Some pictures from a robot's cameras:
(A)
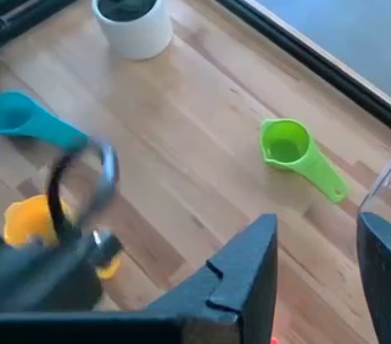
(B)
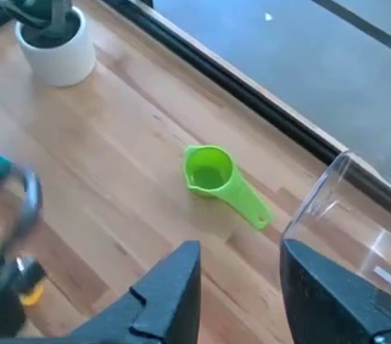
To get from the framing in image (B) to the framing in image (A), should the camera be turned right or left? Left.
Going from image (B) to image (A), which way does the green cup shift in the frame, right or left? Right.
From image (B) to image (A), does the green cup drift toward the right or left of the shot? Right.
